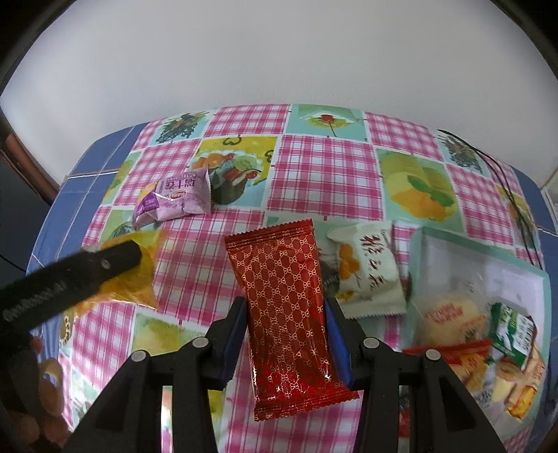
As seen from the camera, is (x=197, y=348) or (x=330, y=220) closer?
(x=197, y=348)

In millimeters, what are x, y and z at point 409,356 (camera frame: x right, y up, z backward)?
(53, -46, -70)

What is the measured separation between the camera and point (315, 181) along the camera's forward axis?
0.227 metres

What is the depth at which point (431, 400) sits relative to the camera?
42mm

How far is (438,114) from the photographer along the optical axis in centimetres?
24.7

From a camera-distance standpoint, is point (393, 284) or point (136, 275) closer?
point (136, 275)

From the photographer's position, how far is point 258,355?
0.355ft

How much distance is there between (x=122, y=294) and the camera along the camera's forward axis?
0.363ft

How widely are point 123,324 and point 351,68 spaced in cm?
45.1

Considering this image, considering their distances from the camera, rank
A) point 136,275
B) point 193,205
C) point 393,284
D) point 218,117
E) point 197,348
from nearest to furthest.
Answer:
1. point 197,348
2. point 136,275
3. point 393,284
4. point 193,205
5. point 218,117

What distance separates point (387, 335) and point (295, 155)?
21.9cm

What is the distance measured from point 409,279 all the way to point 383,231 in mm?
51

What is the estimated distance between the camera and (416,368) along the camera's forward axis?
0.206 feet

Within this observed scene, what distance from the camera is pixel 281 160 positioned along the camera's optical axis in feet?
0.796

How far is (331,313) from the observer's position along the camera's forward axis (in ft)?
0.342

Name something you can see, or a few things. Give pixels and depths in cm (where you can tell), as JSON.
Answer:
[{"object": "red snack pack", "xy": [284, 313], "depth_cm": 11.7}, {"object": "pale green box", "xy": [464, 264], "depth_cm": 17.3}, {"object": "thin black cable", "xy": [505, 181]}, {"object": "white snack pack", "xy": [366, 272], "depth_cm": 16.6}]

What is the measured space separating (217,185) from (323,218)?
0.126m

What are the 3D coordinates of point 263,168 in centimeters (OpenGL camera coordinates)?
(-2.3, 9.0, -24.0)
